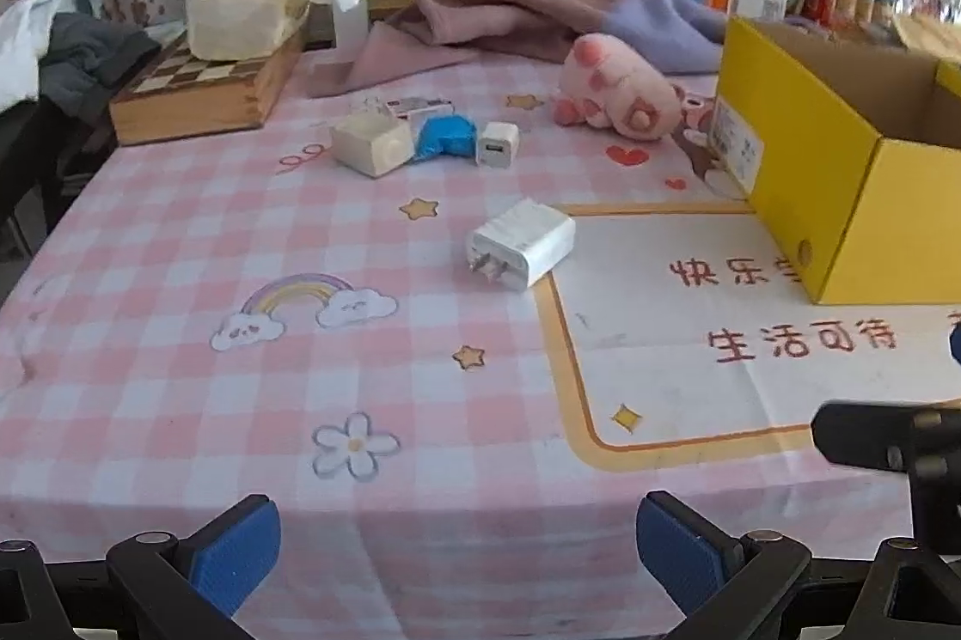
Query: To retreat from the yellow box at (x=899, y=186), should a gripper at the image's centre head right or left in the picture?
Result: left
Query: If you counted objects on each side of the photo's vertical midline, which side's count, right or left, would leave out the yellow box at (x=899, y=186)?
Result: left
